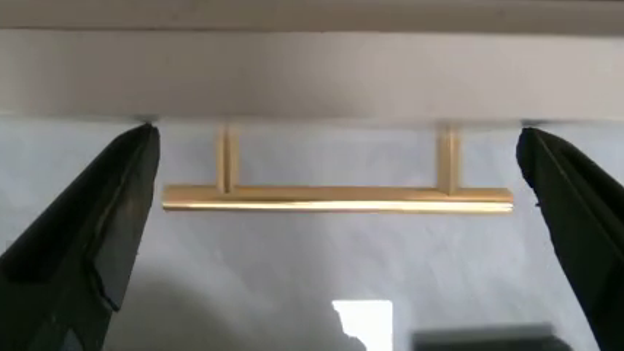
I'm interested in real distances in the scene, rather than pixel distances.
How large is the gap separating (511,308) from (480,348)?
0.228 ft

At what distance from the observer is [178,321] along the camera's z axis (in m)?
0.647

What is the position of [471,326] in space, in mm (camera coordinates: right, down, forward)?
(215, 204, 652)

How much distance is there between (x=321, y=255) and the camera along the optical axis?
25.55 inches

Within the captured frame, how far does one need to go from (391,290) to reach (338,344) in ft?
0.330

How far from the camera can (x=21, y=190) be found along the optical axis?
69.1cm

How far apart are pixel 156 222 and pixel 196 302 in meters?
0.121

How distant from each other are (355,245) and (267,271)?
123 mm

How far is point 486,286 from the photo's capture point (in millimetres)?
653

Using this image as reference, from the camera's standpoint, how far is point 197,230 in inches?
25.61

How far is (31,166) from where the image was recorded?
688 millimetres

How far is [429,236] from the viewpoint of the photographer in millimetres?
651

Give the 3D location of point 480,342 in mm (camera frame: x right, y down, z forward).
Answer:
(224, 223, 644)

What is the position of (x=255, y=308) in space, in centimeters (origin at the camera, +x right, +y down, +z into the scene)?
(-7.6, 17.8, 64.8)

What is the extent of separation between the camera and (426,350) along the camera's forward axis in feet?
2.115

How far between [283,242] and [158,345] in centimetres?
21.9

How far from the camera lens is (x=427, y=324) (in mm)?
651

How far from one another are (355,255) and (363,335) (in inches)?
4.26
